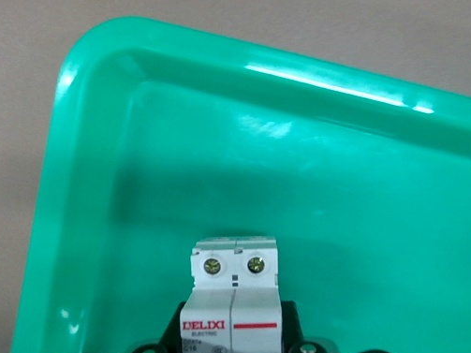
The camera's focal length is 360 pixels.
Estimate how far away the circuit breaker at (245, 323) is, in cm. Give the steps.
Real span ~ 3.6 cm
Edge pixels: (181, 325), (281, 323)
Span in the image = sqrt((281 - 181)**2 + (325 - 323)**2) = 100 px
Depth = focal length * real span / span in the image = 360 * 3.6 / 100 = 13.0 cm
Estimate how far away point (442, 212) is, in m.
0.20
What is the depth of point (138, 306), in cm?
20.7
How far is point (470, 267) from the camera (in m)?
0.20
